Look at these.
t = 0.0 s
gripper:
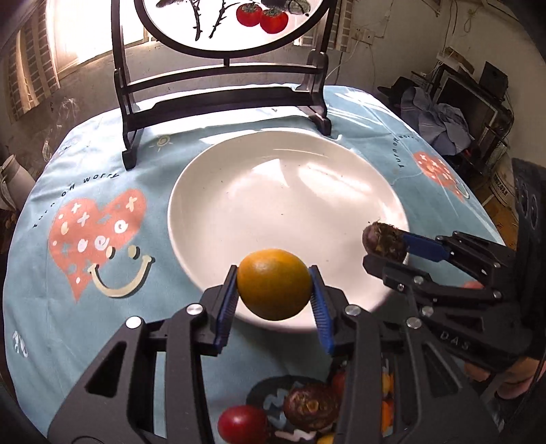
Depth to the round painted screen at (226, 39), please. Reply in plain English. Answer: The camera is separated from the round painted screen at (226, 39) by 9.0 in.
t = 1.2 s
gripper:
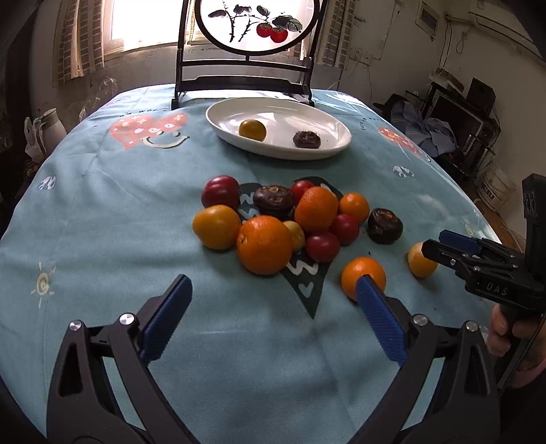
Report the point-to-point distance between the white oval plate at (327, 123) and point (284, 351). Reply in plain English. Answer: The 3D distance between the white oval plate at (327, 123) and point (284, 351) comes to 16.0 in.
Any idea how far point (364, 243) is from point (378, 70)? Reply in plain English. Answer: The actual distance between point (364, 243) and point (378, 70) is close to 57.1 in.
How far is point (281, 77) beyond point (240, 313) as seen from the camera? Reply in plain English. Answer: The depth of point (281, 77) exceeds that of point (240, 313) by 34.0 in.
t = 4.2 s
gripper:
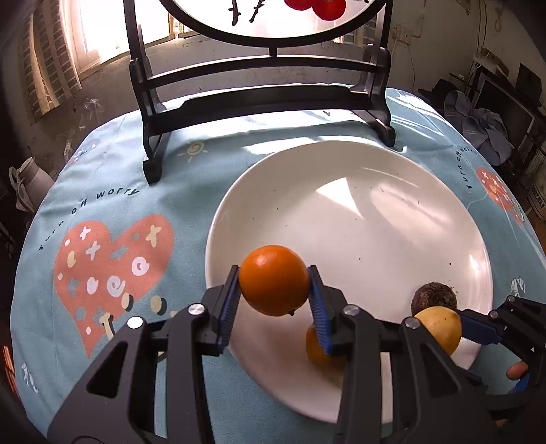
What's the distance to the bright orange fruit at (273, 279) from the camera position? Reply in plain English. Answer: The range from the camera to the bright orange fruit at (273, 279) is 3.8 in.
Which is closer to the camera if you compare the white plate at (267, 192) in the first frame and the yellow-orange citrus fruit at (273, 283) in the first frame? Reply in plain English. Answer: The white plate at (267, 192) in the first frame and the yellow-orange citrus fruit at (273, 283) in the first frame differ in depth, and the closer of them is the yellow-orange citrus fruit.
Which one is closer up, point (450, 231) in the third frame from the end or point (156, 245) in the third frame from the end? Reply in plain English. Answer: Of point (156, 245) in the third frame from the end and point (450, 231) in the third frame from the end, the one nearer the lens is point (156, 245) in the third frame from the end.
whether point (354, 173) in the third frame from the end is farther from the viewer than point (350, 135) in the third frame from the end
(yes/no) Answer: no
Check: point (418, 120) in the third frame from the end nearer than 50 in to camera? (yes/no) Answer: yes
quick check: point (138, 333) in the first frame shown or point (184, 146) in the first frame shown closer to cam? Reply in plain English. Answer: Comparing point (138, 333) in the first frame shown and point (184, 146) in the first frame shown, the smaller distance from the camera belongs to point (138, 333) in the first frame shown.
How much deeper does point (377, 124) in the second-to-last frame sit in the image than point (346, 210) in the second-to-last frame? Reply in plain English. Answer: The depth of point (377, 124) in the second-to-last frame exceeds that of point (346, 210) in the second-to-last frame by 11.2 in.
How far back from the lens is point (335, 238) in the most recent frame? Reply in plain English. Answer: Point (335, 238) in the most recent frame has a depth from the camera of 6.8 in.
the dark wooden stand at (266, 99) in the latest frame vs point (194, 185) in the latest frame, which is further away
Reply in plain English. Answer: Between the dark wooden stand at (266, 99) in the latest frame and point (194, 185) in the latest frame, the one lying at greater depth is the dark wooden stand at (266, 99) in the latest frame.
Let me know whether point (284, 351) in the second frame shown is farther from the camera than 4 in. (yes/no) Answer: yes
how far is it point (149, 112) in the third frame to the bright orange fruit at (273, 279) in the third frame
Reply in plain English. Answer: Measured point to point, point (149, 112) in the third frame and the bright orange fruit at (273, 279) in the third frame are 9.8 in apart.
